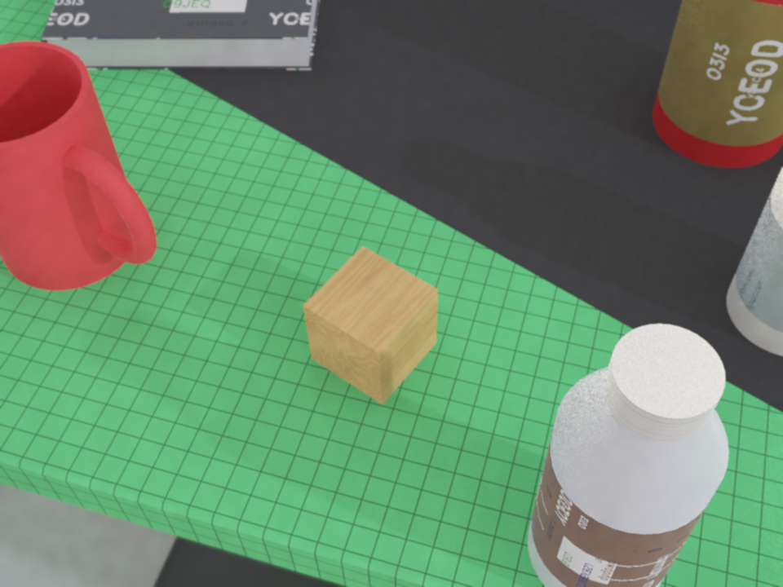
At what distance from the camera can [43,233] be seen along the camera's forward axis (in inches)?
15.51

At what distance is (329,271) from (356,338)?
7.7 cm

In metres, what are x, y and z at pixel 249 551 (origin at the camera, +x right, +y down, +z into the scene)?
(-0.057, 0.104, 0.369)

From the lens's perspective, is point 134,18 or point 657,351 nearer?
point 657,351

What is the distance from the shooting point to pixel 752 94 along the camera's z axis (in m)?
0.43

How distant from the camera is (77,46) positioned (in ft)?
1.68

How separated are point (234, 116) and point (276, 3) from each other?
75 mm

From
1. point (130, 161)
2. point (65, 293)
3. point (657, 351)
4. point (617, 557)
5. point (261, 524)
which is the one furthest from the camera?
point (130, 161)

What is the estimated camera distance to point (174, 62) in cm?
51.7

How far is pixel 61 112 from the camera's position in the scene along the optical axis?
1.381 ft

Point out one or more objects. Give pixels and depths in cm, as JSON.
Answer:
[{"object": "mug", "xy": [50, 180], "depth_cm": 37.4}]

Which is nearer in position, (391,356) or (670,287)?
(391,356)

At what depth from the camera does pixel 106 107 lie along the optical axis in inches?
19.74

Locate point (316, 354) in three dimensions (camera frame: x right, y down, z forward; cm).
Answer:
(-3.2, 2.6, 39.3)

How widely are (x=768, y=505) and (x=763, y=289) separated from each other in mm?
87

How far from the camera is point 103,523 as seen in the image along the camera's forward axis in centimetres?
110.0

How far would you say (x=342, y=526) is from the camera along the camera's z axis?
0.35 metres

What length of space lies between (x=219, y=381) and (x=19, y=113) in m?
0.15
